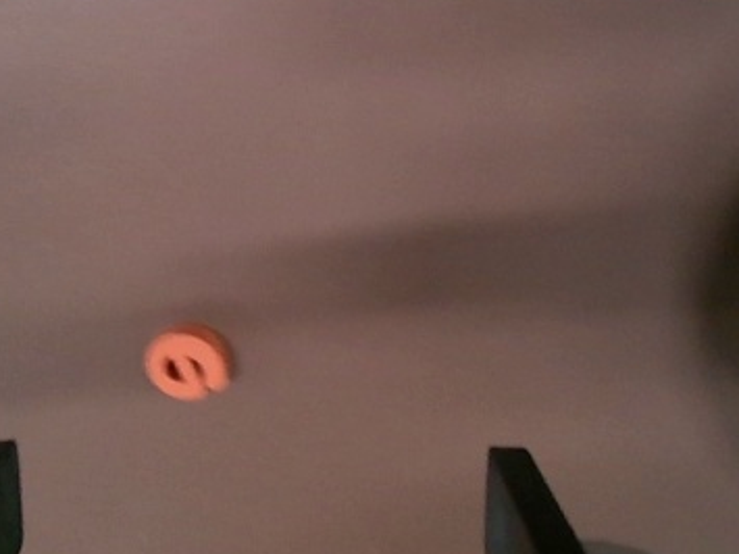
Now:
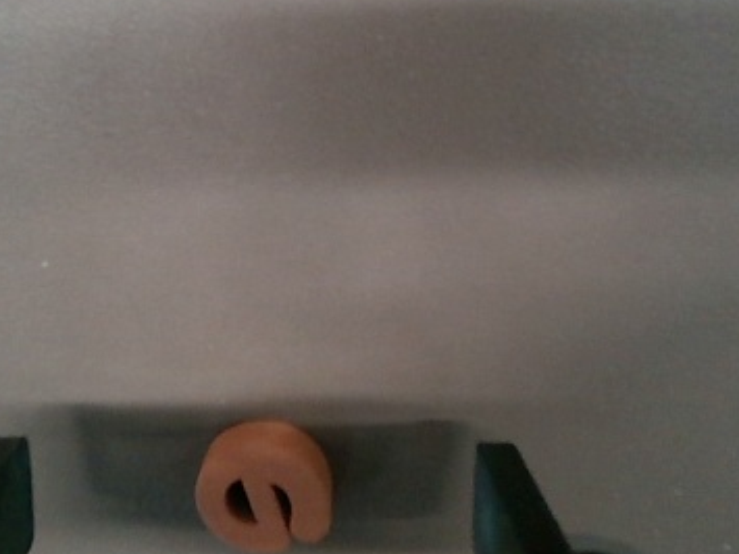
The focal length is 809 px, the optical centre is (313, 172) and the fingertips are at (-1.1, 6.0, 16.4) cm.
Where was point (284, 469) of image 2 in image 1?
[198, 351]
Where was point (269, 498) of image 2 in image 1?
[190, 368]
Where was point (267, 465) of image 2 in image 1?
[188, 349]
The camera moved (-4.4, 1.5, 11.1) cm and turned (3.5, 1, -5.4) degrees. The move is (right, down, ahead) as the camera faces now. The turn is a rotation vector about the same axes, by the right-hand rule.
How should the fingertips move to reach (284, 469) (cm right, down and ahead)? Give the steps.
In image 1: (198, 351)
Lens distortion: small
Corrected for the turn = (198, 351) rotated by (-3.5, -1, 5.4) degrees = (163, 392)
Disparity in x = 163 - 284 = -121 px
Pixels from centre = 163 - 313 = -150 px
Depth = (focal length × move right - pixels from centre × move ahead) / disparity = (809 × (-4.4) - (-150) × 11.1) / (-121) = (-3559.6 - (-1665)) / (-121) = -1894.6 / (-121) = 15.7 cm
Right of the camera = (x - centre x) × depth / focal length = (284 - 313) × 15.7 / 809 = -0.6 cm
Down from the camera = (y - centre y) × depth / focal length = (469 - 172) × 15.7 / 809 = 5.8 cm
Offset = (right, down, depth) - fingertips = (-0.6, 5.8, 15.7) - (-1.1, 6.0, 16.4) = (0.5, -0.2, -0.7) cm
Between the fingers? yes
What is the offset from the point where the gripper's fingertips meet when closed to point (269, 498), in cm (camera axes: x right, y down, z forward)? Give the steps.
In image 1: (190, 368)
Lens distortion: small
Corrected for the turn = (190, 368) rotated by (-3.5, -1, 5.4) degrees = (153, 408)
Disparity in x = 153 - 269 = -116 px
Pixels from centre = 153 - 313 = -160 px
Depth = (focal length × move right - pixels from centre × move ahead) / disparity = (809 × (-4.4) - (-160) × 11.1) / (-116) = (-3559.6 - (-1776)) / (-116) = -1783.6 / (-116) = 15.4 cm
Right of the camera = (x - centre x) × depth / focal length = (269 - 313) × 15.4 / 809 = -0.8 cm
Down from the camera = (y - centre y) × depth / focal length = (498 - 172) × 15.4 / 809 = 6.2 cm
Offset = (right, down, depth) - fingertips = (-0.8, 6.2, 15.4) - (-1.1, 6.0, 16.4) = (0.3, 0.2, -1.0) cm
Between the fingers? yes
